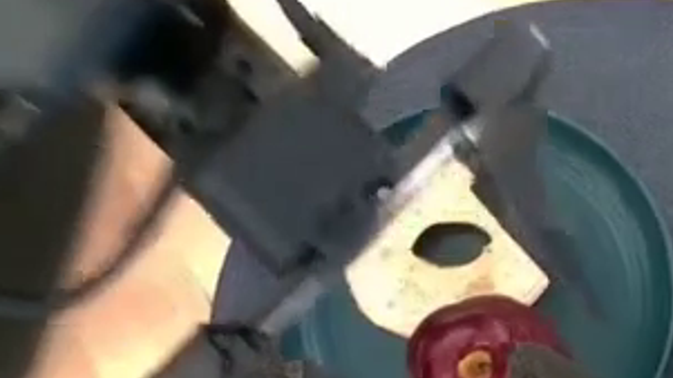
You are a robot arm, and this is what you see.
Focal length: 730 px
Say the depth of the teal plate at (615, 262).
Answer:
33.8cm.
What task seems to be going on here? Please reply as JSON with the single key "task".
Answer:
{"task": "handling items on a plate with a gripper"}
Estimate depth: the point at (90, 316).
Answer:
48.1cm.
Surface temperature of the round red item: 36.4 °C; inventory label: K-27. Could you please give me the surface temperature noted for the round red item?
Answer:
36.4 °C
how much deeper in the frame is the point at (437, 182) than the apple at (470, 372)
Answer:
10.2cm.
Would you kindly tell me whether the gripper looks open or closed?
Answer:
The gripper looks open, with its jaws spread apart.
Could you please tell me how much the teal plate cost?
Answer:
I'm sorry, but the photo can't show what the plate cost.
